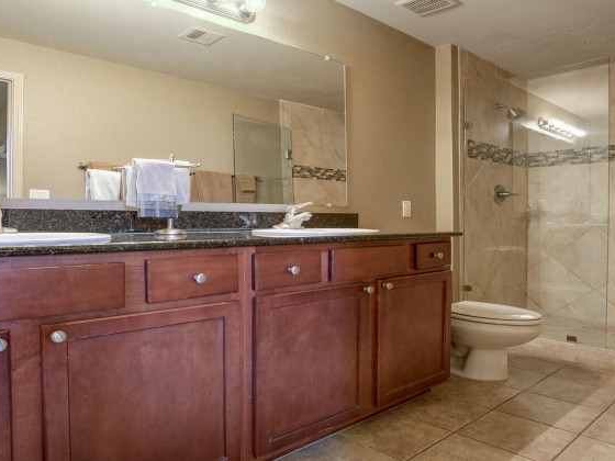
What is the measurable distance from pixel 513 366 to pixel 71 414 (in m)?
2.56

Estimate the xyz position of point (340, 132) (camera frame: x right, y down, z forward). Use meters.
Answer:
(0.18, -0.53, 2.55)

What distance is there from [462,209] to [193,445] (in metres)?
2.51

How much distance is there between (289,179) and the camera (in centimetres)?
231

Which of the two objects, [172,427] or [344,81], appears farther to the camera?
[344,81]

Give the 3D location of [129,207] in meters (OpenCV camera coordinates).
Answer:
(-0.67, -0.09, 1.73)

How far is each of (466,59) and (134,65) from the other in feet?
7.86

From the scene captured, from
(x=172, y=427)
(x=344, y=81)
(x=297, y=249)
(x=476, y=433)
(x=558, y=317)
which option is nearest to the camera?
(x=172, y=427)

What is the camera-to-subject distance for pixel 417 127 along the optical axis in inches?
123

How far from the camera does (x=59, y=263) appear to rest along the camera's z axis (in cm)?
103

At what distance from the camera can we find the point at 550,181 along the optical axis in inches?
137

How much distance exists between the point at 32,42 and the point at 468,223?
9.01 ft

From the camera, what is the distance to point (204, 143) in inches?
77.0

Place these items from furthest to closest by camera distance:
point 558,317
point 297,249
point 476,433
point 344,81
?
point 558,317, point 344,81, point 476,433, point 297,249

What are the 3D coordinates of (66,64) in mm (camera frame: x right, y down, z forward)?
(-849, -586, 1595)

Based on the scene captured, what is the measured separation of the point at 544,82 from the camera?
3408 mm

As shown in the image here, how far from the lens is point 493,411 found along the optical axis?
7.11ft

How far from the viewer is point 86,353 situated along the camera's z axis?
1076 mm

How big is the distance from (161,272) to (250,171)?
3.28 ft

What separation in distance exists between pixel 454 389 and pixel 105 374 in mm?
1871

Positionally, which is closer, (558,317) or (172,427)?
(172,427)

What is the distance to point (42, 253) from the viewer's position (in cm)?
100

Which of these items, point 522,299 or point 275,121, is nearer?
point 275,121
